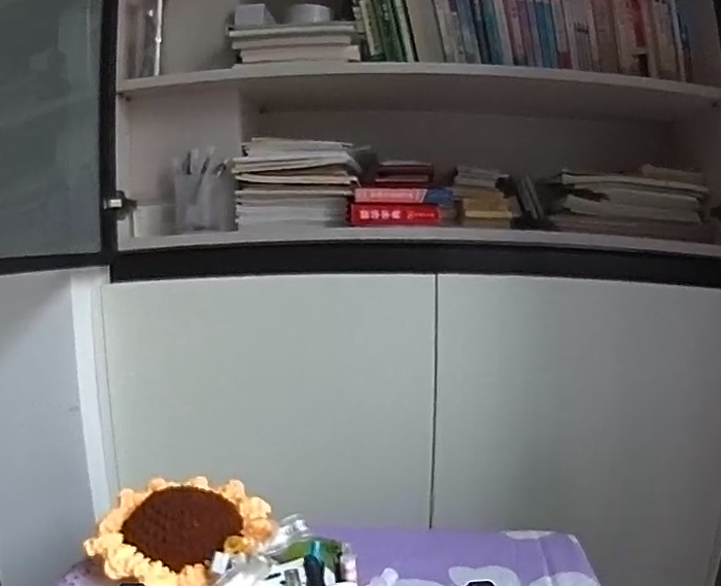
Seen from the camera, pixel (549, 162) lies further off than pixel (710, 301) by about 31.9 cm.
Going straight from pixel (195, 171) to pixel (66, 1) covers 35.3 cm.
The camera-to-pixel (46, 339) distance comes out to 89.7 cm.
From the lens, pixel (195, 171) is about 97.1 cm away.
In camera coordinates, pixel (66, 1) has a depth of 83.4 cm.
